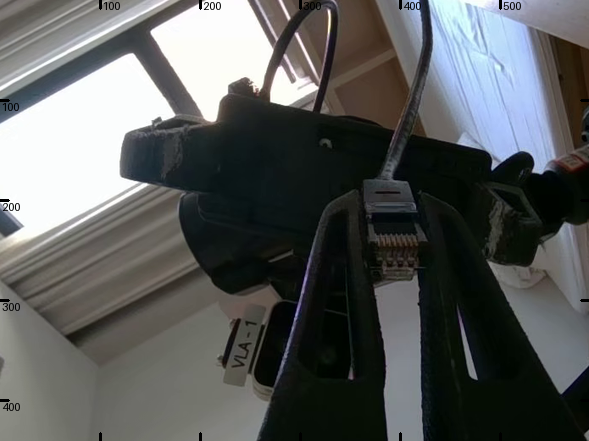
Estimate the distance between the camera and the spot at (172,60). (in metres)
2.66 metres.
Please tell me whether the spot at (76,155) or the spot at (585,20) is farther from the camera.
The spot at (76,155).
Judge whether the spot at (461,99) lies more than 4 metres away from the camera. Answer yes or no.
No.
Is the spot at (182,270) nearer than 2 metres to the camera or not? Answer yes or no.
No.
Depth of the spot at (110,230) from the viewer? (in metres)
2.86 metres.
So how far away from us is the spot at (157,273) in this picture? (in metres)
3.03 metres.
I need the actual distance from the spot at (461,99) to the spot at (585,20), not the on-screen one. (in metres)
1.45 metres.
